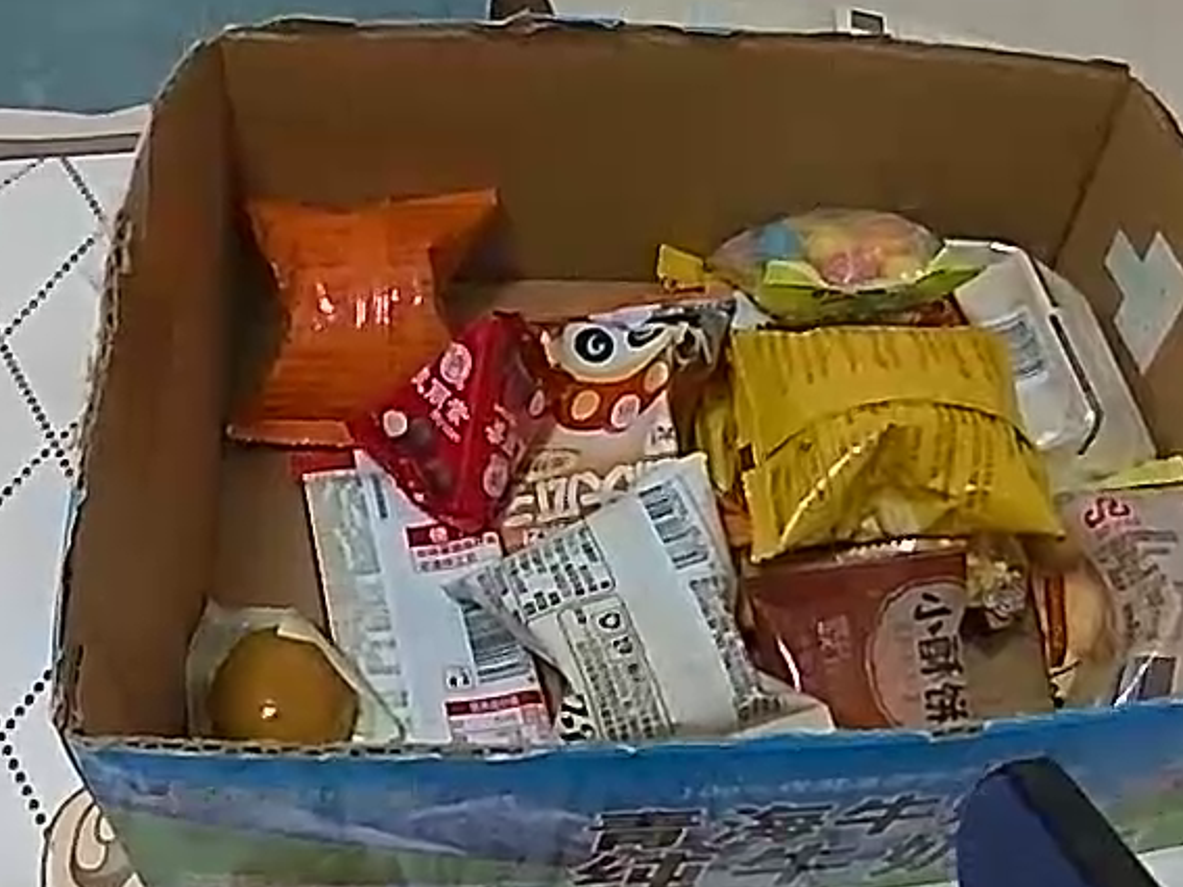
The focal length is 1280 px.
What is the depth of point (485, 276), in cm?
43.6
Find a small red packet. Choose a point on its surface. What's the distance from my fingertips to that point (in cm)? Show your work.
Where the fingertips would meet: at (424, 724), depth ≈ 13.1 cm
Small red packet: at (468, 428), depth ≈ 34.6 cm
Forward = object depth - fingertip depth = 34.6 - 13.1 = 21.5 cm
Right of the fingertips ≈ 1.1 cm
Down from the fingertips ≈ -2.4 cm
Total distance = √(forward² + right² + down²) = √(21.5² + 1.1² + (-2.4)²) = 21.7 cm
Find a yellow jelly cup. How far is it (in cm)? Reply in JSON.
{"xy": [276, 683], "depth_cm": 30.3}
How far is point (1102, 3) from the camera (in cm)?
94.6
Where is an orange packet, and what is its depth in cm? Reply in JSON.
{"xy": [370, 314], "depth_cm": 37.7}
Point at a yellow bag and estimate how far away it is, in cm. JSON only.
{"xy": [881, 428], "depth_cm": 30.5}
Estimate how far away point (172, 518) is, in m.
0.319
